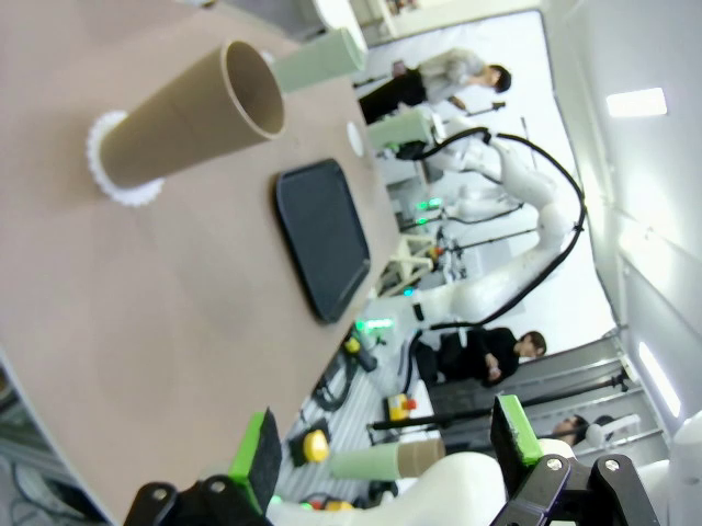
> Judging by depth only, is pixel column 640, row 244 nearer to the viewer than pixel column 361, row 413? (yes/no)
No.
> Pick the nearer of pixel column 464, row 438 and pixel column 610, row 37. Reply in plain English.
Pixel column 610, row 37 is nearer.
> Guess how far pixel column 684, row 378 is from the lens. Reply in plain English.
Somewhere near 260 cm.
